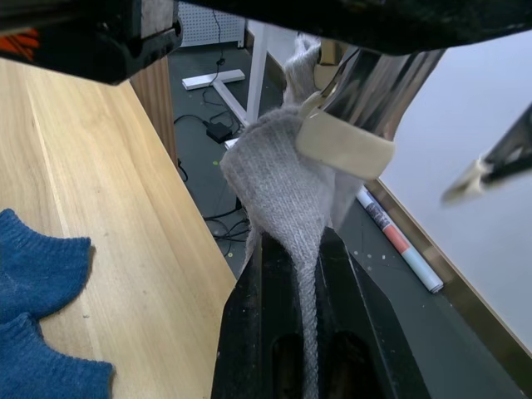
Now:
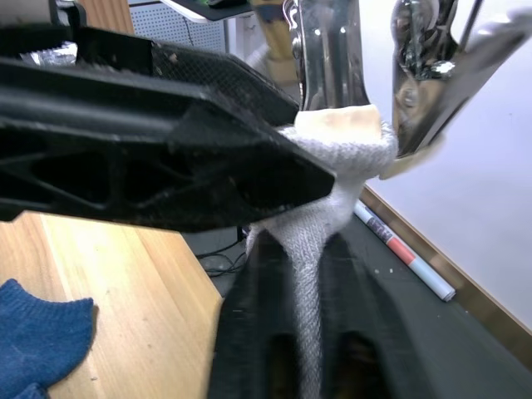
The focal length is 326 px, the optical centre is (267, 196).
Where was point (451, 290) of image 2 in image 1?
[440, 283]
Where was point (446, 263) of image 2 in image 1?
[439, 256]
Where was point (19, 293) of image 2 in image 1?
[16, 223]
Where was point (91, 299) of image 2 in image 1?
[88, 239]
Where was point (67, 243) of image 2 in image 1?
[68, 181]
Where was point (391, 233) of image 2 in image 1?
[388, 220]
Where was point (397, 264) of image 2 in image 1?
[390, 252]
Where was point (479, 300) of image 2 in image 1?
[465, 295]
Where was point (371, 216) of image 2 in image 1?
[372, 201]
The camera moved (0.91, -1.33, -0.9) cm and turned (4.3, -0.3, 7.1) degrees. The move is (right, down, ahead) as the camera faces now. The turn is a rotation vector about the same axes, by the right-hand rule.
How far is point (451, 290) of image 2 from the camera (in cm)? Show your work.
Same point in image 1: (440, 283)
Lens distortion: small
With the camera's turn undone = (440, 283) rotated by (-4.3, 0.3, -7.1) degrees = (457, 287)
Shift in x = 457 - 451 = 6 px, too small to triangulate
Depth by eye ≈ 93.7 cm
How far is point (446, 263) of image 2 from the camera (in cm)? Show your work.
Same point in image 1: (439, 256)
Lens distortion: small
With the camera's turn undone = (439, 256) rotated by (-4.3, 0.3, -7.1) degrees = (451, 259)
Shift in x = 451 - 446 = 5 px, too small to triangulate
Depth by eye ≈ 96.2 cm
